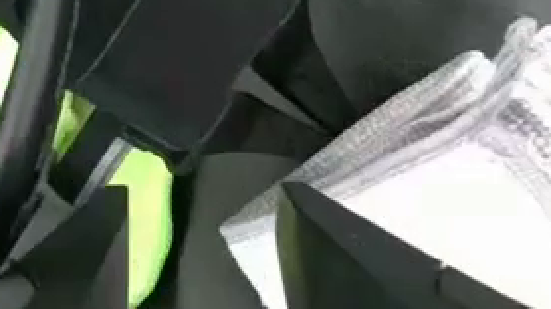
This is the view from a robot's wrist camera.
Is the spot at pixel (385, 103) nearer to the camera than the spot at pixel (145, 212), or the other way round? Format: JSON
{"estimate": "spot at pixel (385, 103)"}
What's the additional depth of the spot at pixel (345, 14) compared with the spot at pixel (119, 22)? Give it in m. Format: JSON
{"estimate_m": 0.142}
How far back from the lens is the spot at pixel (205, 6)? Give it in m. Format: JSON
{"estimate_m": 0.128}
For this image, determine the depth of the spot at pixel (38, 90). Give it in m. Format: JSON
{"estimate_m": 0.085}
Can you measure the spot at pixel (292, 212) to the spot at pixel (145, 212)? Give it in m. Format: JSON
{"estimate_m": 0.187}
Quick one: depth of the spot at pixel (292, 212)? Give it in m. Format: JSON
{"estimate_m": 0.099}
